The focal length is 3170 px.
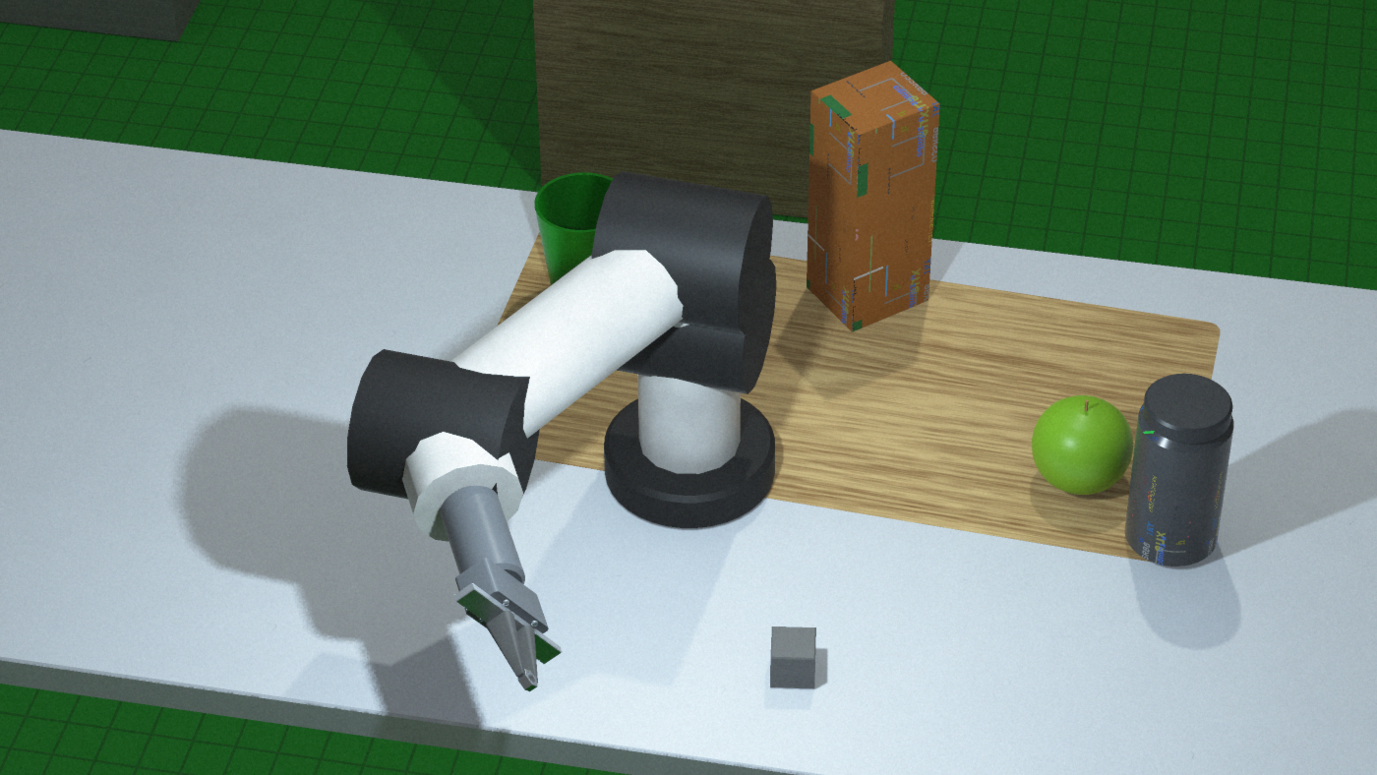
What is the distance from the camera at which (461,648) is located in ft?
7.74

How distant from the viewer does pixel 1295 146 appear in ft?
14.24

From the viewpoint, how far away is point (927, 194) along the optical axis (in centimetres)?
257.3

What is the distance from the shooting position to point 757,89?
4101mm

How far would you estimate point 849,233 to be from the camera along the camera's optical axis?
2.56 meters

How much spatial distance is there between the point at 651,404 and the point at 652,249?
0.563 feet

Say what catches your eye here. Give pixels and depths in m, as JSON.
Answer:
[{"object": "jar", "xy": [1179, 470], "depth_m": 2.343}, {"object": "nut", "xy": [527, 681], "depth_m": 2.099}]

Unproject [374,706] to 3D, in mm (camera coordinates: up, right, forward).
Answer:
(-233, -230, 2315)

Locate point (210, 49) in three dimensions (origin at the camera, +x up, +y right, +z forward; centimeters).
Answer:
(48.3, -68.2, 452.8)

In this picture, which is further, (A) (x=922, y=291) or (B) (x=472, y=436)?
(A) (x=922, y=291)

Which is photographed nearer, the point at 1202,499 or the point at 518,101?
the point at 1202,499

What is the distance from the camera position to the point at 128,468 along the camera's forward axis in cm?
250.7

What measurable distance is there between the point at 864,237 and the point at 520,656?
1.972ft

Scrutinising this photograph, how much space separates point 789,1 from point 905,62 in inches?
20.70

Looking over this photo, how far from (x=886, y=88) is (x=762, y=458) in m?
0.32

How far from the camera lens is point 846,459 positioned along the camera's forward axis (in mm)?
2509

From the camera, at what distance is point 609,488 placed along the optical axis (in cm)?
248.0

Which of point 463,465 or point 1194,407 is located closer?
point 463,465
